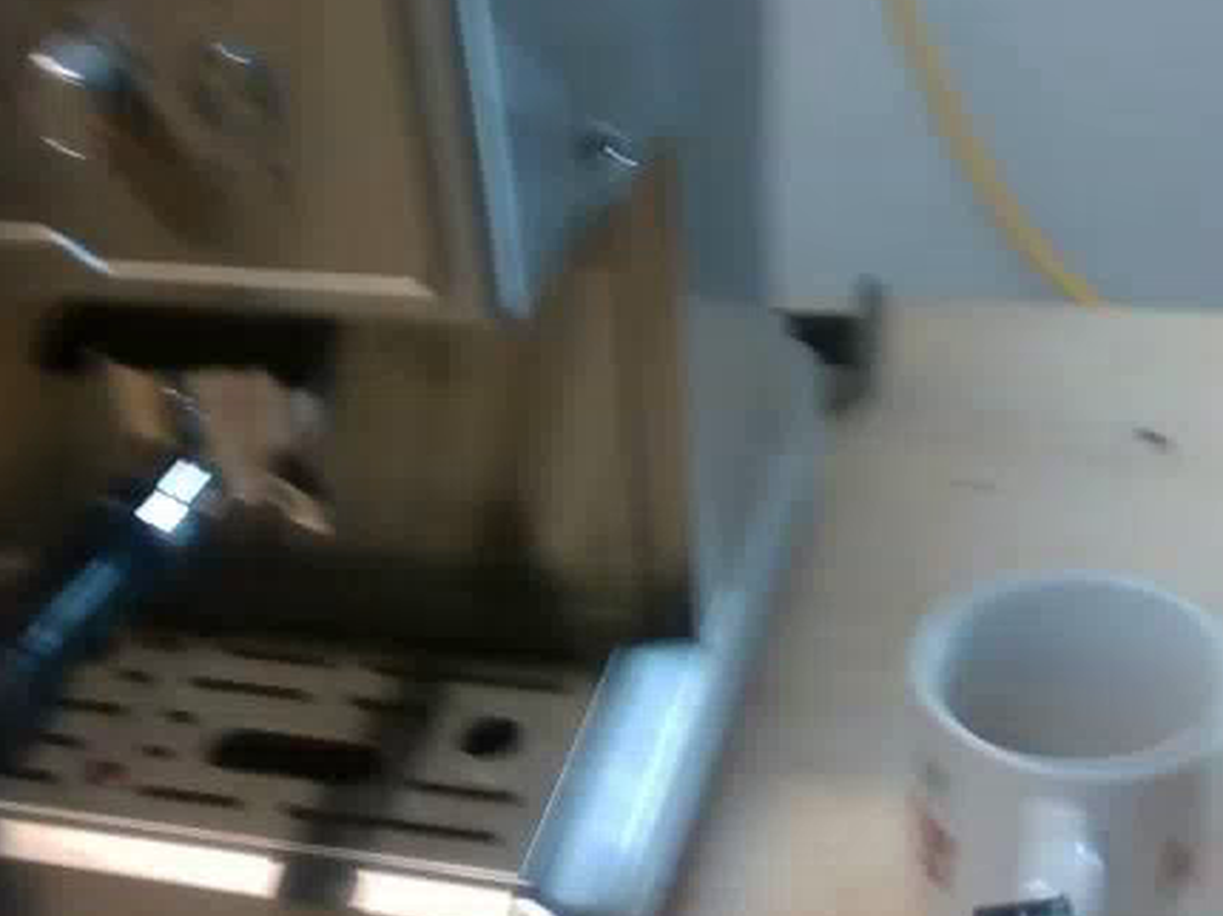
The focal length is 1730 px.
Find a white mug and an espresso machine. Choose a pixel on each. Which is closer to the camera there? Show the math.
White mug: pixel (1079, 695), depth ≈ 50.0 cm
Espresso machine: pixel (365, 254), depth ≈ 35.2 cm
Comparison: 35.2 < 50.0
Answer: espresso machine
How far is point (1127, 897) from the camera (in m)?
0.453
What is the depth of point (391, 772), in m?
0.502
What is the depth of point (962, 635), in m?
0.478
